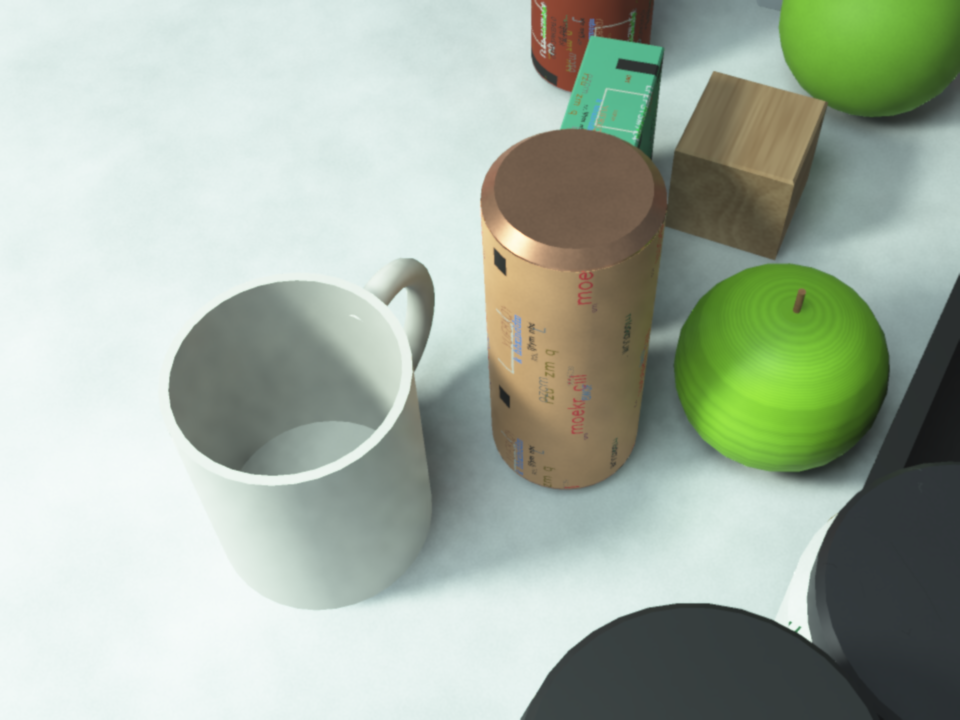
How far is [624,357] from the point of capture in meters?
0.387

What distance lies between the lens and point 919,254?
50.5 centimetres

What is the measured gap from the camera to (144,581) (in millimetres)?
436

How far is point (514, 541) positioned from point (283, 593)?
0.268ft

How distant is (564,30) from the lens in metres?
0.529

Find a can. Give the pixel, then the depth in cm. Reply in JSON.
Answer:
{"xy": [569, 301], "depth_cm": 35.4}

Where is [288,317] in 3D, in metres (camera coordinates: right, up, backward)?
(-0.063, 0.014, -0.411)

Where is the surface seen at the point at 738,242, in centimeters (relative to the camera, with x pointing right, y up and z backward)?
(10.4, 4.7, -50.5)

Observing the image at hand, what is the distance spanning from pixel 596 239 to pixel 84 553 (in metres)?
0.223

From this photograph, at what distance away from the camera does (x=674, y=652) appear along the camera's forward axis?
25.6cm

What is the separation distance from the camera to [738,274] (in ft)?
1.417

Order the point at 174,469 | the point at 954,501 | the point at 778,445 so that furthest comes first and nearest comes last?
the point at 174,469, the point at 778,445, the point at 954,501

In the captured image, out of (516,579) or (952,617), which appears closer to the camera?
(952,617)

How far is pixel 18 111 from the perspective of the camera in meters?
0.568

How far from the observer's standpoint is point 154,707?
16.19 inches

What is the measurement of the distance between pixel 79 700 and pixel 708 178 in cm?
29.3

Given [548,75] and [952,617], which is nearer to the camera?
[952,617]

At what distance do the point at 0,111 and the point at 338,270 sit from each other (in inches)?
7.32
